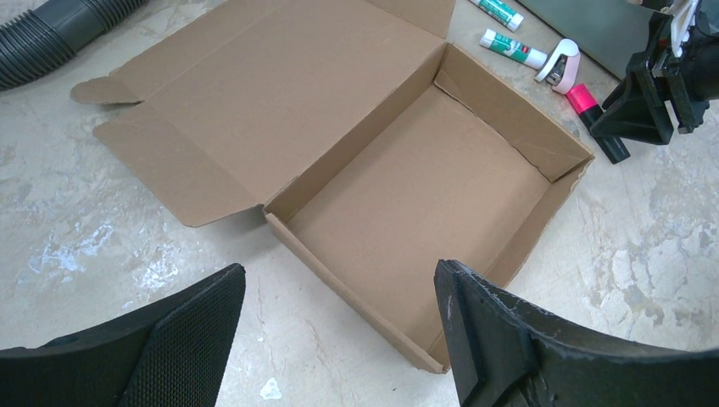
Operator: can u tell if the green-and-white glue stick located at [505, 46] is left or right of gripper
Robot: right
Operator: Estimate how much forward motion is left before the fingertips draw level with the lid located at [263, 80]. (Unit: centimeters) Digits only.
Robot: 24.9
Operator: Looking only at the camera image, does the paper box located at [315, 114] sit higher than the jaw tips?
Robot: yes
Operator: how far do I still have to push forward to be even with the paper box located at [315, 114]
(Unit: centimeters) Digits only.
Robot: 20.6
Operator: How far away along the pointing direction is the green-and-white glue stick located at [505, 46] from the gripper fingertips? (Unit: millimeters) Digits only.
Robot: 363
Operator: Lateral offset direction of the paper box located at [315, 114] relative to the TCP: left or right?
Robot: left
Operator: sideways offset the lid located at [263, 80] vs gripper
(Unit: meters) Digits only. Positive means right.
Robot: -0.091
